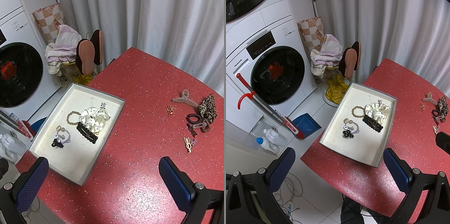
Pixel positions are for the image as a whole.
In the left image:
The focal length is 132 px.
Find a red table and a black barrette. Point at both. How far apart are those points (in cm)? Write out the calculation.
Red table: pixel (145, 124), depth ≈ 40.8 cm
Black barrette: pixel (87, 134), depth ≈ 39.5 cm
Offset across the image ≈ 18.6 cm
Depth offset = 40.8 - 39.5 = 1.3 cm
Straight-line distance = √(offset across the image² + depth offset²) = √(18.6² + 1.3²) = 18.6 cm
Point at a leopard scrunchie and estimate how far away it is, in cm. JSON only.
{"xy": [208, 108], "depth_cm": 37.3}
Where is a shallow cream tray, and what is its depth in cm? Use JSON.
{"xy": [57, 152], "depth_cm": 39.0}
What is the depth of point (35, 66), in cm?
84.1
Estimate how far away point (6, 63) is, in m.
0.617
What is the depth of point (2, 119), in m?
0.636
